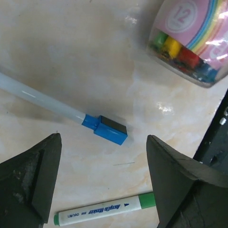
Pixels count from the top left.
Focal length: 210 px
The depth at point (90, 179) is 19.4 centimeters.
From the lens, the blue marker at pixel (40, 100) is about 14.8 centimeters away.
The range from the camera to the crayon tub at pixel (211, 33) is 9.2 centimeters.
